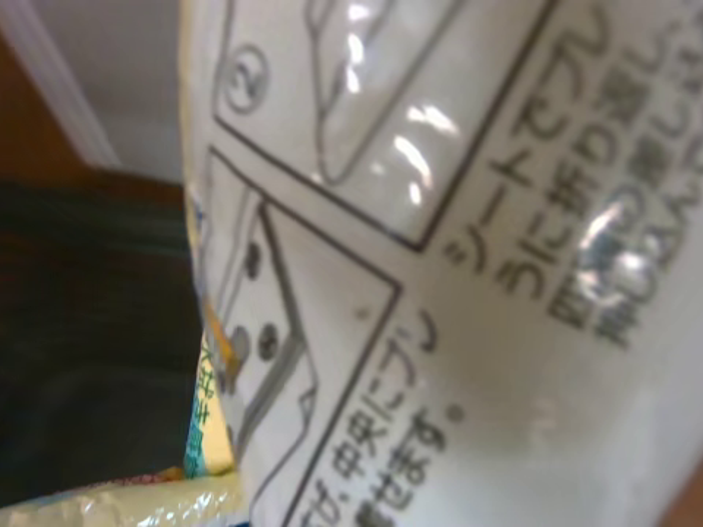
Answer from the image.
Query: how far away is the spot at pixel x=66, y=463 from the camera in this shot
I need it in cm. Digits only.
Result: 46.6
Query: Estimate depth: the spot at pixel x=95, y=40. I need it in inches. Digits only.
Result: 22.0
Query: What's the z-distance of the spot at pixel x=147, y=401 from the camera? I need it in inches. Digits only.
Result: 19.7
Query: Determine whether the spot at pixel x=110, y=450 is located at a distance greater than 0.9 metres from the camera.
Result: no
